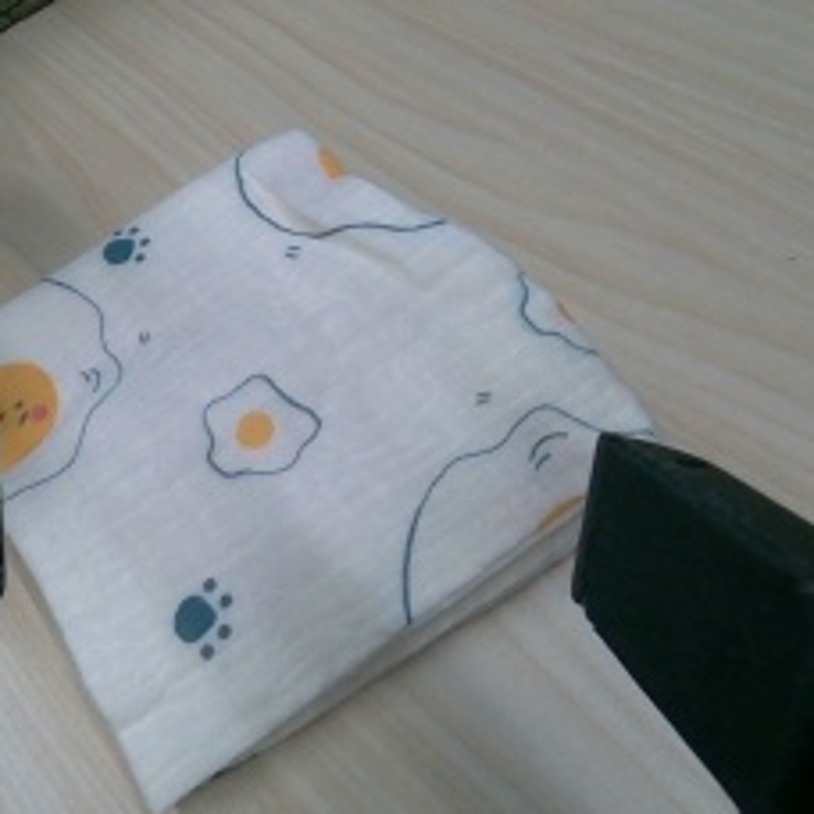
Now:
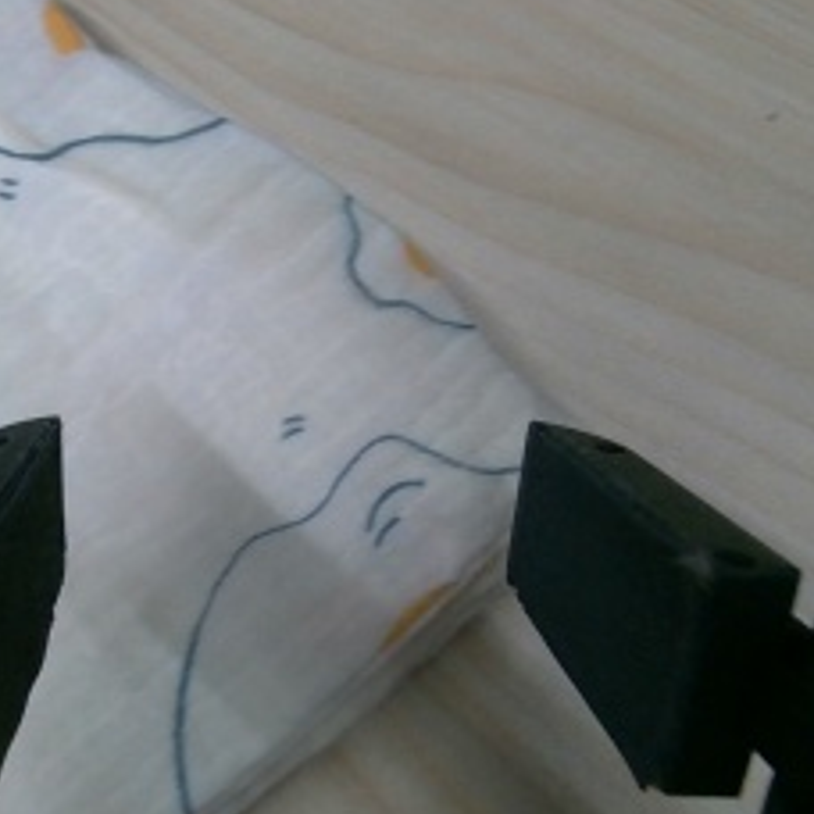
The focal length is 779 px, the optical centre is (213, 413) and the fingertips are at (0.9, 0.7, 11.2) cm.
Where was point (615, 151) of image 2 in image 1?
[687, 271]
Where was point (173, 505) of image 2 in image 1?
[404, 438]
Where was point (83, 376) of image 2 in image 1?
[344, 362]
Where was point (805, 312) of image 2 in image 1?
out of view
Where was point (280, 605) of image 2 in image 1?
[474, 498]
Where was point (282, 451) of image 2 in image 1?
[476, 411]
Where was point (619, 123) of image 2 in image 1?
[689, 254]
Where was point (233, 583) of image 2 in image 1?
[444, 483]
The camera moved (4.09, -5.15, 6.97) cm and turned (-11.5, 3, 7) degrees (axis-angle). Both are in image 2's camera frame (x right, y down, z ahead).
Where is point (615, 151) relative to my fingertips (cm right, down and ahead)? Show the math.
Same point in image 1: (687, 271)
Lens distortion: small
Without the rotation = (687, 271) rotated by (11.5, -3, -7) degrees = (631, 50)
Disparity in y = 50 - 151 = -101 px
Pixels from centre = 50 - 413 = -363 px
Depth = (focal length * move down - pixels from centre * move ahead) / disparity = (779 * (-5.15) - (-363) * 6.97) / (-101) = (-4011.85 - (-2530.11)) / (-101) = -1481.74 / (-101) = 14.7 cm
Right of the camera = (x - centre x) * depth / focal length = (615 - 213) * 14.7 / 779 = 7.6 cm
Down from the camera = (y - centre y) * depth / focal length = (151 - 413) * 14.7 / 779 = -4.9 cm
From the fingertips = (right, down, depth) - fingertips = (7.6, -4.9, 14.7) - (0.9, 0.7, 11.2) = (6.7, -5.6, 3.5) cm
Between the fingers? no
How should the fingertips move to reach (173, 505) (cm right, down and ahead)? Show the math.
Same point in image 1: (404, 438)
Lens distortion: small
Without the rotation = (404, 438) rotated by (11.5, -3, -7) degrees = (356, 260)
Disparity in y = 260 - 505 = -245 px
Pixels from centre = 260 - 413 = -153 px
Depth = (focal length * move down - pixels from centre * move ahead) / disparity = (779 * (-5.15) - (-153) * 6.97) / (-245) = (-4011.85 - (-1066.41)) / (-245) = -2945.44 / (-245) = 12.0 cm
Right of the camera = (x - centre x) * depth / focal length = (173 - 213) * 12.0 / 779 = -0.6 cm
Down from the camera = (y - centre y) * depth / focal length = (505 - 413) * 12.0 / 779 = 1.4 cm
From the fingertips = (right, down, depth) - fingertips = (-0.6, 1.4, 12.0) - (0.9, 0.7, 11.2) = (-1.5, 0.7, 0.8) cm
Between the fingers? maybe
